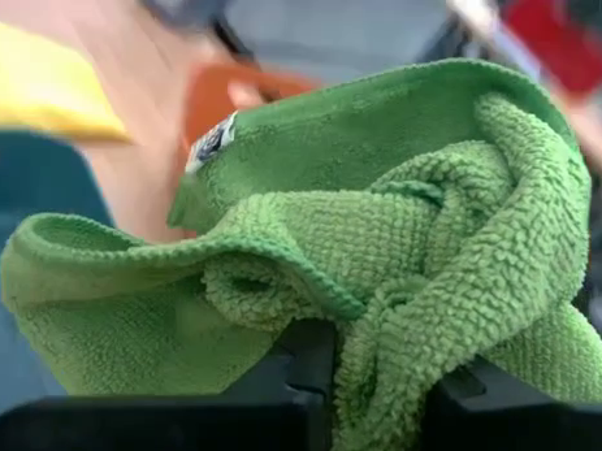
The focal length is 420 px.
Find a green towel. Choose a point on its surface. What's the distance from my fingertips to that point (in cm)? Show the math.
Where the fingertips would meet: pixel (366, 308), depth ≈ 10.9 cm
Green towel: pixel (382, 206), depth ≈ 9.4 cm
Ahead = object depth − fingertip depth = 9.4 − 10.9 = -1.5 cm
Right of the fingertips ≈ 0.2 cm
Down from the fingertips ≈ -2.5 cm
Total distance = √(ahead² + right² + down²) = √((-1.5)² + 0.2² + (-2.5)²) = 2.9 cm
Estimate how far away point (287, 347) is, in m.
0.073
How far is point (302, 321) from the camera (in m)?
0.086
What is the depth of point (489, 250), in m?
0.077
